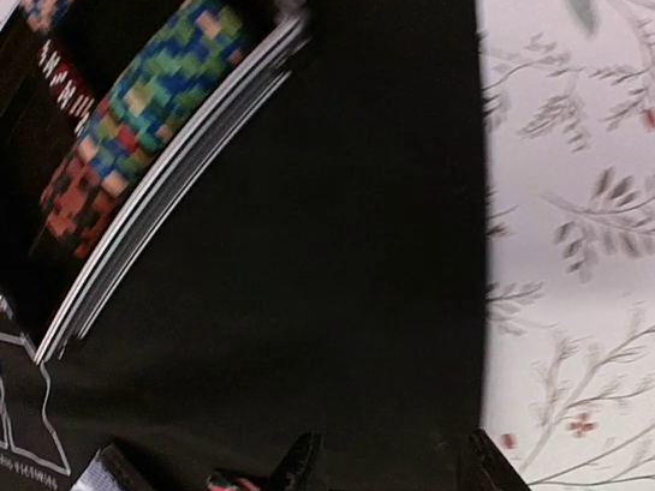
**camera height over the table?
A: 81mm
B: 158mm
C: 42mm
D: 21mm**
B

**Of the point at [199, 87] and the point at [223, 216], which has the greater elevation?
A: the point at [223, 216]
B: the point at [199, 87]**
B

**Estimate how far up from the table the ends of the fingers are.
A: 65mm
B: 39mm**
A

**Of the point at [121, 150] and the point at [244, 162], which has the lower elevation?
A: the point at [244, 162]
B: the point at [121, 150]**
A

